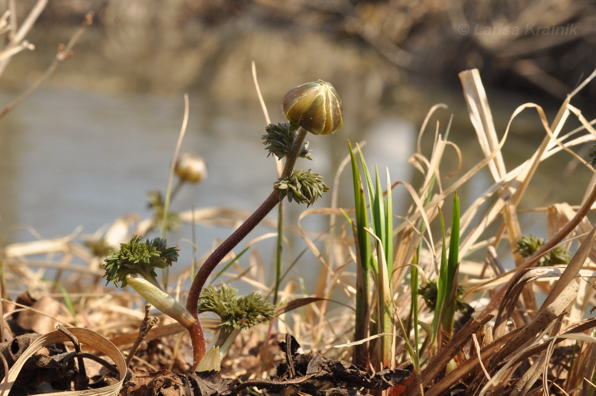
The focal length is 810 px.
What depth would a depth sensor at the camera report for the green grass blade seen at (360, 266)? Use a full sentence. In camera coordinates, the green grass blade seen at (360, 266) has a depth of 348 mm.
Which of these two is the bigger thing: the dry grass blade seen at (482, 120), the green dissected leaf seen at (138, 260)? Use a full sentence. Comparing the dry grass blade seen at (482, 120) with the green dissected leaf seen at (138, 260) by longest dimension, the larger is the dry grass blade.
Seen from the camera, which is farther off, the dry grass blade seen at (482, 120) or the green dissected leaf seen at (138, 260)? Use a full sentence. Between the dry grass blade seen at (482, 120) and the green dissected leaf seen at (138, 260), the one lying at greater depth is the dry grass blade.
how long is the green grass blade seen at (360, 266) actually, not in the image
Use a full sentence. Taking its longest dimension, the green grass blade seen at (360, 266) measures about 96 mm.
